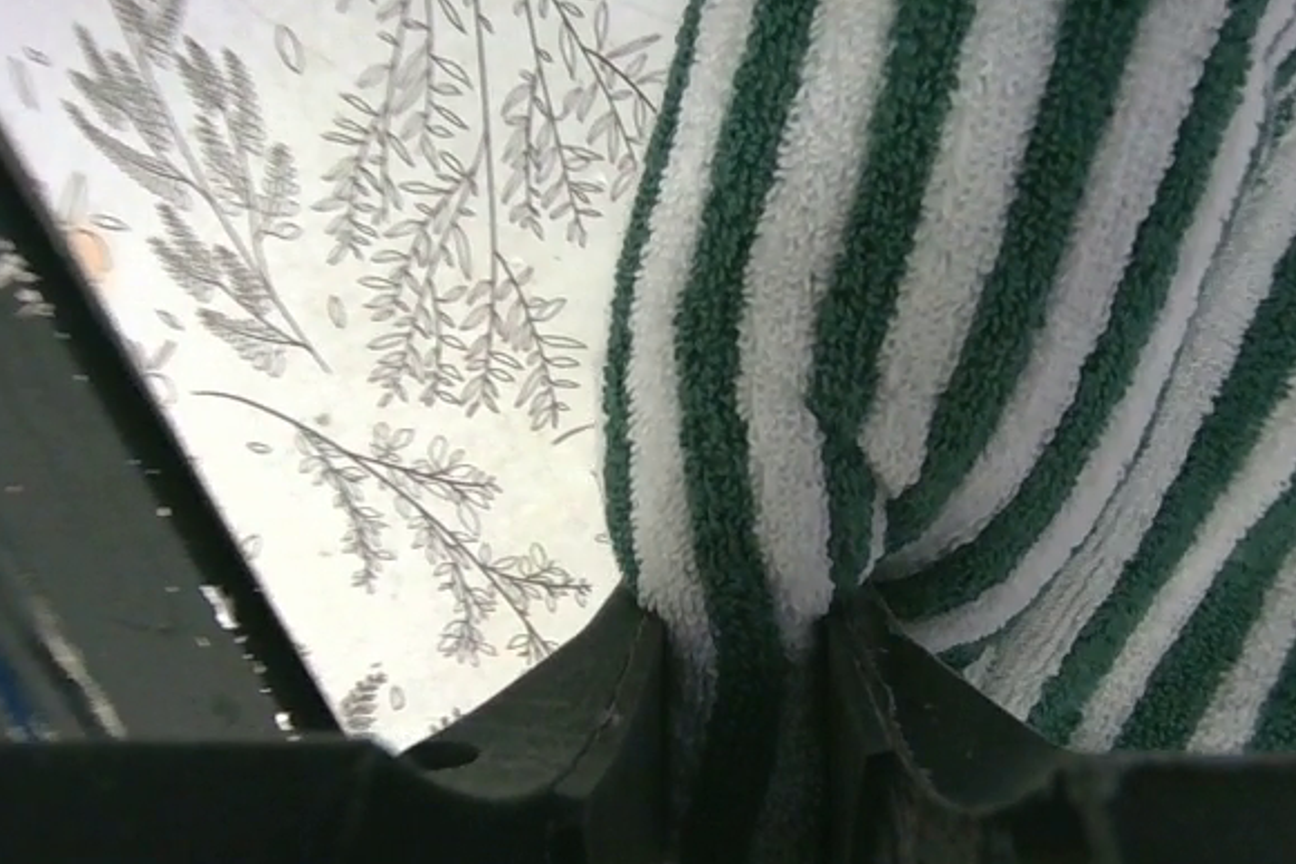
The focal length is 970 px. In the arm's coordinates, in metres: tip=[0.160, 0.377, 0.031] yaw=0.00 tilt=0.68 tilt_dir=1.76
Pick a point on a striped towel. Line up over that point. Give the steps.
Striped towel: pixel (1145, 202)
Going straight down, the gripper lands at: (749, 570)
Gap right in the picture ≈ 0.049 m
Gap up in the picture ≈ 0.054 m
Picture right, in the arm's axes = (cos(yaw), sin(yaw)) = (cos(0.00), sin(0.00)) = (1.000, 0.000)
Picture up, in the arm's axes = (-sin(yaw), cos(yaw)) = (0.000, 1.000)
Move = gap right · picture right + gap up · picture up = 0.049 · (1.000, 0.000) + 0.054 · (0.000, 1.000) = (0.049, 0.054) m
Target = tip + move = (0.160, 0.377) + (0.049, 0.054) = (0.209, 0.431) m
Length of the move = √(0.049² + 0.054²) = 0.073 m
Lined up before the move (within 0.02 m)? 0.073 ≥ 0.02, so no
